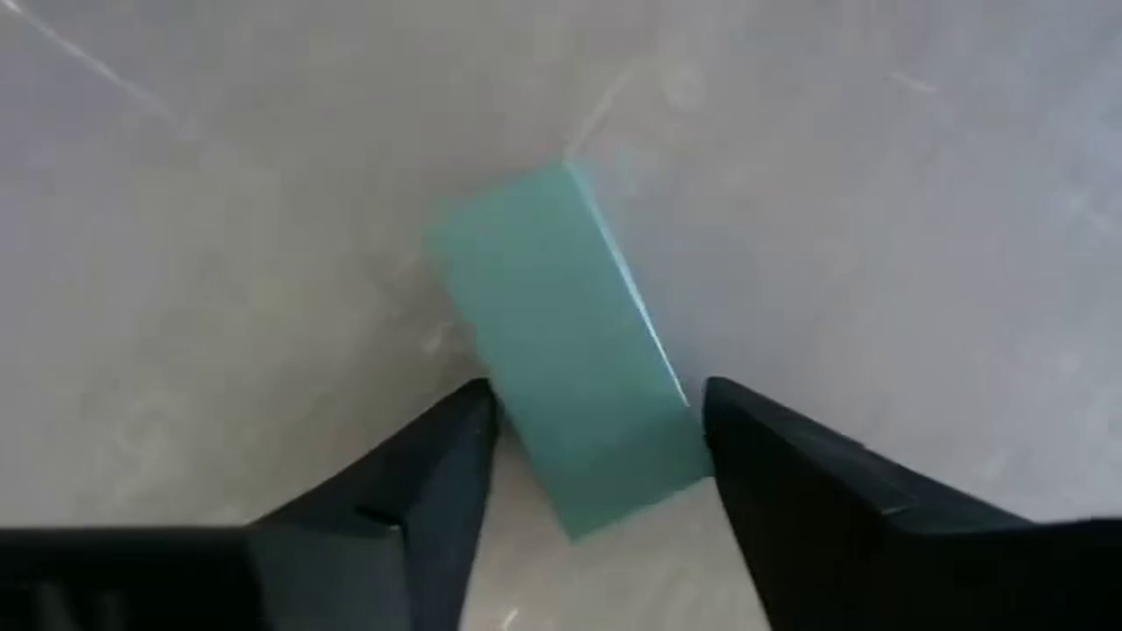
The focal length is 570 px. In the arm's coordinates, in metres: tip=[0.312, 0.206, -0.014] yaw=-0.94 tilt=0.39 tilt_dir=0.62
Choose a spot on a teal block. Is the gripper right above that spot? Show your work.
Teal block: at (567, 333)
Spot straight below the gripper: (612, 408)
Error right in the image ≈ -0.009 m
Error up in the image ≈ 0.014 m
Image right, in the arm's axes = (cos(yaw), sin(yaw)) = (cos(-0.94), sin(-0.94)) = (0.590, -0.808)
Image up, in the arm's axes = (-sin(yaw), cos(yaw)) = (0.808, 0.590)
Move = error right · image right + error up · image up = -0.009 · (0.590, -0.808) + 0.014 · (0.808, 0.590) = (0.006, 0.016) m
New position = tip + move = (0.312, 0.206) + (0.006, 0.016) = (0.318, 0.222) m
Length of the move = √(0.006² + 0.016²) = 0.017 m
Lined up (within 0.02 m)? 0.017 < 0.02, so yes
